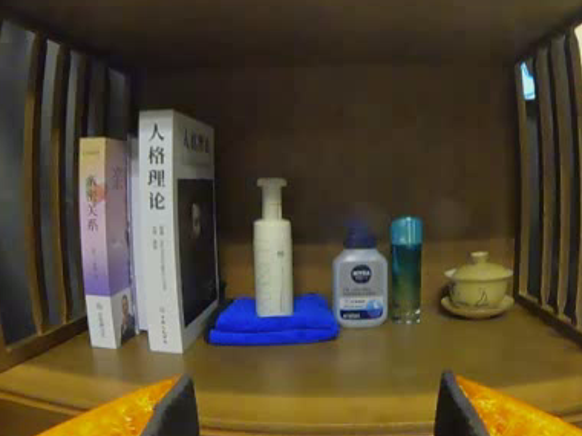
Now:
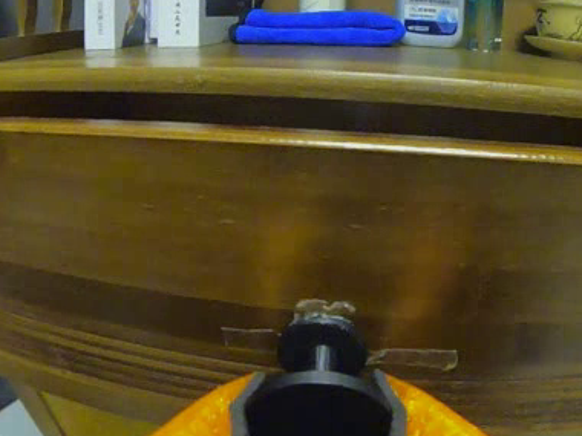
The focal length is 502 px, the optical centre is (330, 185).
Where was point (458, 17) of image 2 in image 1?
[383, 303]
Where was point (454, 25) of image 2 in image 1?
[380, 309]
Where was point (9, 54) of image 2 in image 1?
[34, 351]
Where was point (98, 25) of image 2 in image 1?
[101, 330]
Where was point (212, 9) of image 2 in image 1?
[189, 317]
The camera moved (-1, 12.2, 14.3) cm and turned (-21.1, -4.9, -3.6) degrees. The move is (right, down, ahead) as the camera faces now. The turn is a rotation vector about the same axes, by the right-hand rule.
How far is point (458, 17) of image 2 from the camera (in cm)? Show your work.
In image 1: (383, 303)
Lens distortion: too large to triangulate
Depth ~ 41.7 cm
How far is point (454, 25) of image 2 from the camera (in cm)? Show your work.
In image 1: (380, 309)
Lens distortion: too large to triangulate
Depth ~ 41.9 cm
